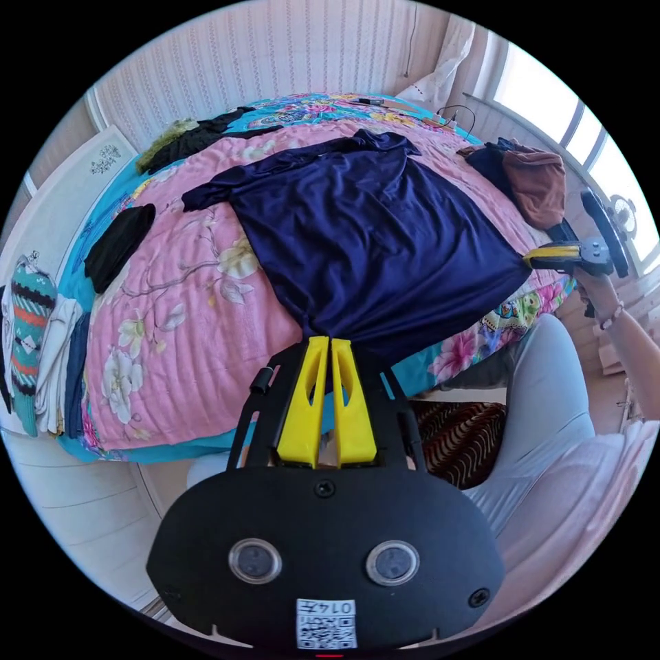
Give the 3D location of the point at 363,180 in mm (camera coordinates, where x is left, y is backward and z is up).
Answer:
(-65, -331, 333)

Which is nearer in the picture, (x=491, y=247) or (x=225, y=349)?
(x=225, y=349)

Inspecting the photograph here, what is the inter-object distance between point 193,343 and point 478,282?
46.3 cm

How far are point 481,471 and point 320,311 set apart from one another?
1.307 ft

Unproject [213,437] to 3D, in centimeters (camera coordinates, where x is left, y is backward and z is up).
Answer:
(17.4, -22.7, -14.7)

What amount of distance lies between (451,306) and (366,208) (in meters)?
0.222

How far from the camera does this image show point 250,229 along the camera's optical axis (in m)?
0.274

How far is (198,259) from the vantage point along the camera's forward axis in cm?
26.3

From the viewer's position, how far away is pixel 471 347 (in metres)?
0.295

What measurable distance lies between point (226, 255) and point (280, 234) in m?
0.094

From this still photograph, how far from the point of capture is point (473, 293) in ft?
0.883

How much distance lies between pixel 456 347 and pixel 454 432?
196 millimetres

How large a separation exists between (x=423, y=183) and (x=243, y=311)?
1.532 ft

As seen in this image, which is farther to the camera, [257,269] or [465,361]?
[465,361]

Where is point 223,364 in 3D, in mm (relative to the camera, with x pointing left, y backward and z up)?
(141, -226, -36)

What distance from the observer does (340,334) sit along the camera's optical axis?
0.238m

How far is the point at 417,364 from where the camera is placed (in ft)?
0.902

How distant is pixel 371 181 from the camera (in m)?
0.329

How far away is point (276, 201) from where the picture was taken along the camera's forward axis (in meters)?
0.298

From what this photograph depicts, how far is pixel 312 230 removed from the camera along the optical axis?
0.275 metres
